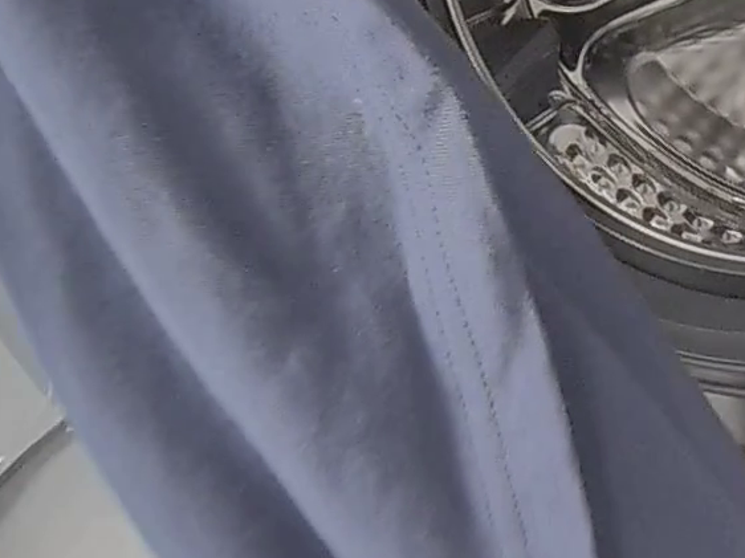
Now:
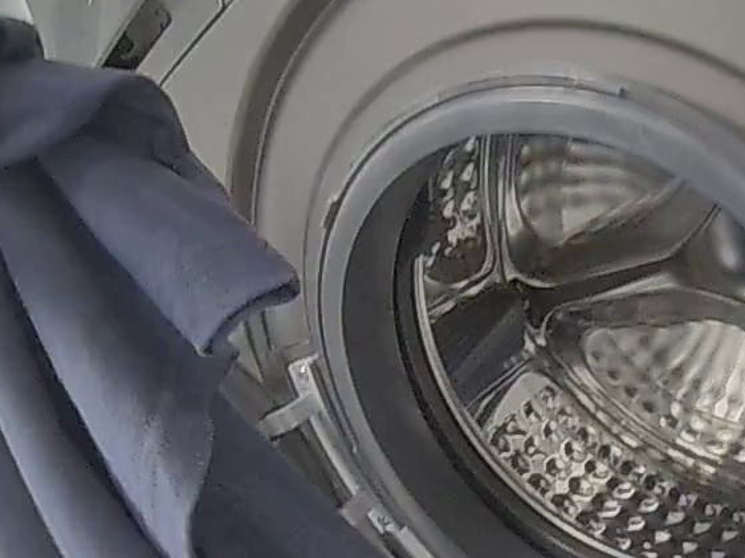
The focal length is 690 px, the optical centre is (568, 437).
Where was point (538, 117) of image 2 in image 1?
out of view
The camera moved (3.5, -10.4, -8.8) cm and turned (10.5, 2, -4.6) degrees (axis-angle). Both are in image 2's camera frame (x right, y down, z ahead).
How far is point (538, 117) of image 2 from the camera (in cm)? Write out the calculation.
In image 1: out of view, so can't triangulate
Estimated depth ~ 23.7 cm
